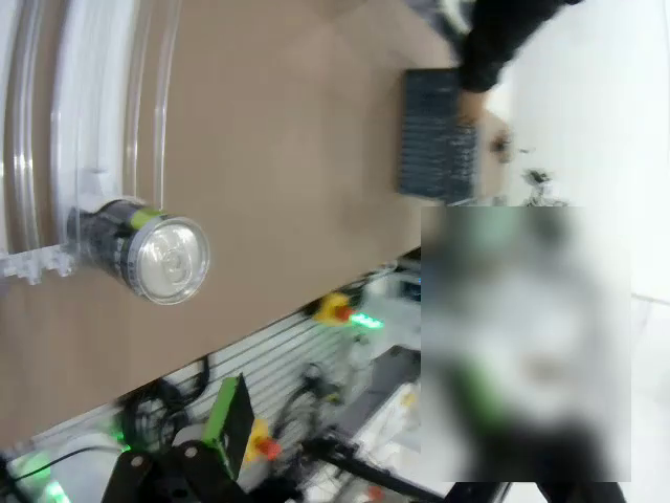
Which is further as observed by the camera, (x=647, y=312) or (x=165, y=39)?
(x=647, y=312)

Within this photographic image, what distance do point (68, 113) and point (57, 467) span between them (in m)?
0.454

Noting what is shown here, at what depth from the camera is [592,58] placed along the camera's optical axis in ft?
10.460

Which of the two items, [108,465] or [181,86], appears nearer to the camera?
[181,86]

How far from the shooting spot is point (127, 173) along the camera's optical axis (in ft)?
1.006

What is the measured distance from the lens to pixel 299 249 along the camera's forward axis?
572 mm

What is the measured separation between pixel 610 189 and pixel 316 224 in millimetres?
4240

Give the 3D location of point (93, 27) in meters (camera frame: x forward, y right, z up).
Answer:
(0.225, -0.215, 0.210)

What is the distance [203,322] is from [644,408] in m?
5.054

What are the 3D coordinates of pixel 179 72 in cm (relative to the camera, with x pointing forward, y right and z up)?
(32.2, -16.5, 20.1)

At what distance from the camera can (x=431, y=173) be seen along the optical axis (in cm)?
75.0

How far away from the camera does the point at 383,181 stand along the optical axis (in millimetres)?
758

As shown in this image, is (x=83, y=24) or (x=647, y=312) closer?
(x=83, y=24)

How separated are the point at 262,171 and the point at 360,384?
3.051ft

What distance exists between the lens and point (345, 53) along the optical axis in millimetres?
552

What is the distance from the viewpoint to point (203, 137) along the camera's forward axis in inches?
14.73

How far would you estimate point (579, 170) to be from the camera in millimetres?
3605
